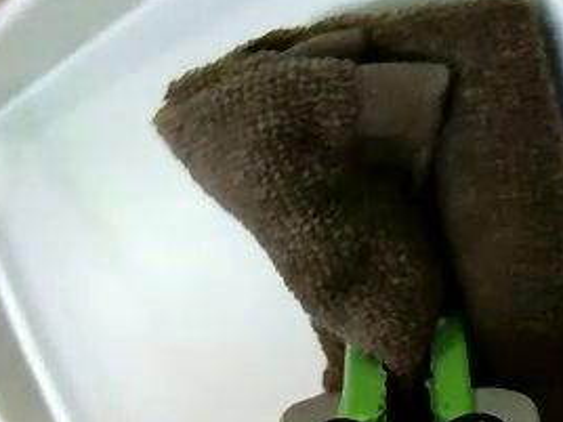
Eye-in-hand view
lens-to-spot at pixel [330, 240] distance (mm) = 123
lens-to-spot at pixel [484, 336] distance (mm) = 129
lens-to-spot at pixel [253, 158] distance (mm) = 124
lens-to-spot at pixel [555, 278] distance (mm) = 126
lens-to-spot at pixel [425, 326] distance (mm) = 125
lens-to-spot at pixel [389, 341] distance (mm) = 124
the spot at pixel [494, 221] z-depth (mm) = 124
